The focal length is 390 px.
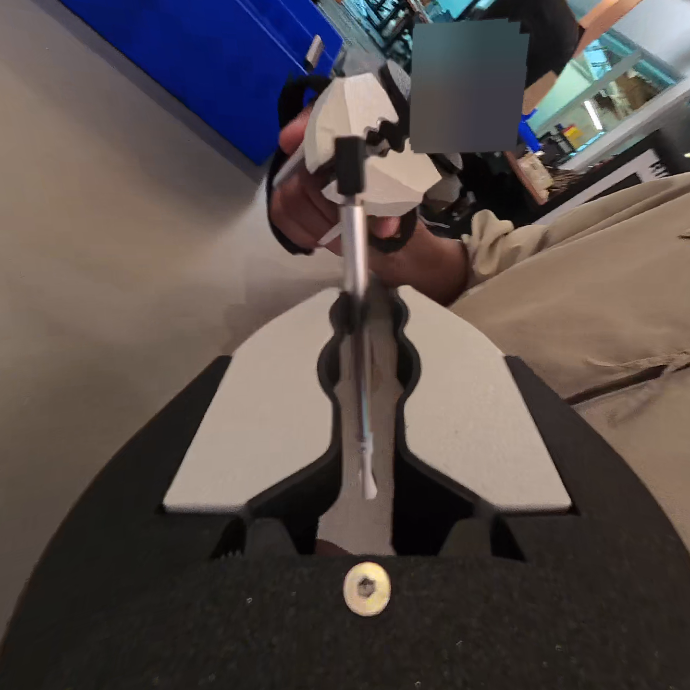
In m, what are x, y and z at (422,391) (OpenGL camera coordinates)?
(0.017, -0.010, -0.084)

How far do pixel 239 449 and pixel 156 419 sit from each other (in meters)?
0.020

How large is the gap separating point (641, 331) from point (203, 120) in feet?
1.358

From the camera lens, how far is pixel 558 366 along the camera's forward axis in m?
0.317

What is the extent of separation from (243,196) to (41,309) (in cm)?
19.6

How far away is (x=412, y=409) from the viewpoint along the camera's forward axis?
80 mm

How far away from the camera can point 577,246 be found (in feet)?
1.120

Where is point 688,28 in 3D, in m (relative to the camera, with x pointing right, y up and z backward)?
(3.451, 3.170, -3.395)

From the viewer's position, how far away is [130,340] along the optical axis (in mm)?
219

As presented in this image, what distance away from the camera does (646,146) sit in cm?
70.5

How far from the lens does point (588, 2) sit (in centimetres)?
401.3

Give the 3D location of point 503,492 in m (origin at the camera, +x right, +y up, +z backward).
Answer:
(0.027, -0.024, -0.064)

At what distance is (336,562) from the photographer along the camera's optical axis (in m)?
0.054

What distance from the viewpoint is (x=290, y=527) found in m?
0.074

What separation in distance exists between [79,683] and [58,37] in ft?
1.270

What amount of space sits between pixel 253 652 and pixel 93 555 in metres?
0.030

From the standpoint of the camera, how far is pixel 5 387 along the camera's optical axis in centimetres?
17.4

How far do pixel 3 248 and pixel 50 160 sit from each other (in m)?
0.071
